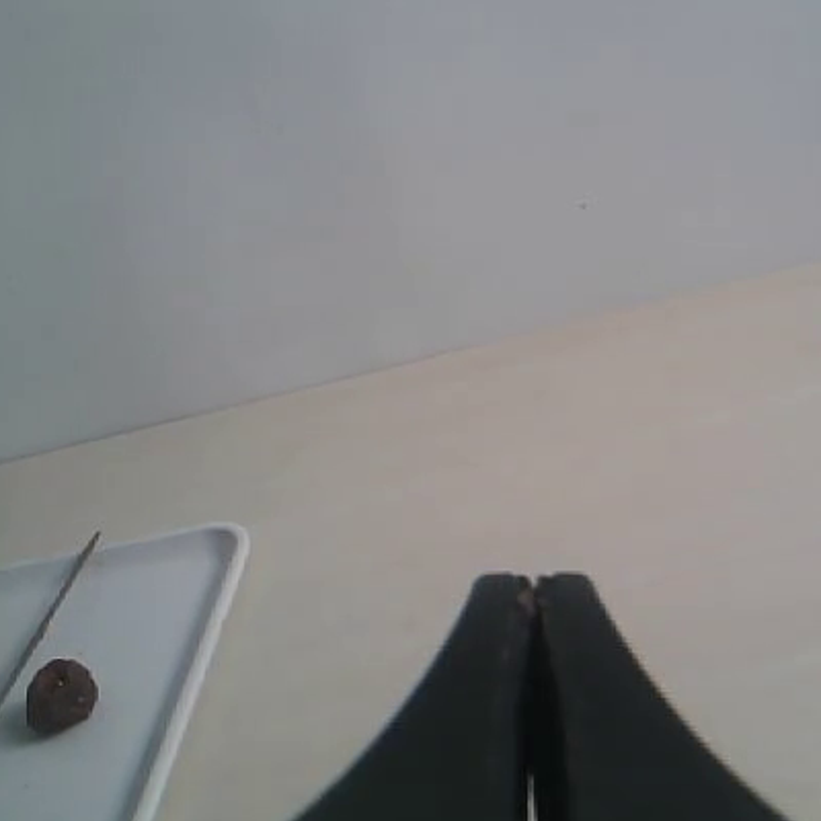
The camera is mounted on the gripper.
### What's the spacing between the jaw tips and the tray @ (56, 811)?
35.3 centimetres

